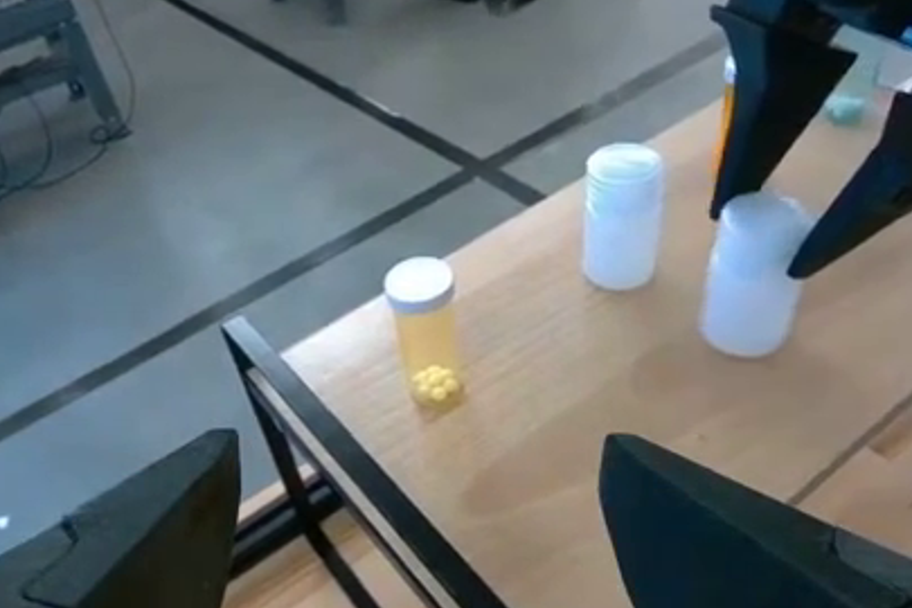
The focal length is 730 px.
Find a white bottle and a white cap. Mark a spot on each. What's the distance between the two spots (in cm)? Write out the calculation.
White bottle: at (753, 291), depth ≈ 28.4 cm
White cap: at (422, 278), depth ≈ 28.2 cm
Gap across the image ≈ 13.0 cm
Depth gap = 28.4 − 28.2 = 0.2 cm
Distance = √(gap across the image² + depth gap²) = √(13.0² + 0.2²) = 13.0 cm
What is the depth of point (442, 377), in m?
0.31
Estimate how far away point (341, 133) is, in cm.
263.0
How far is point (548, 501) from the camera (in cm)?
27.1
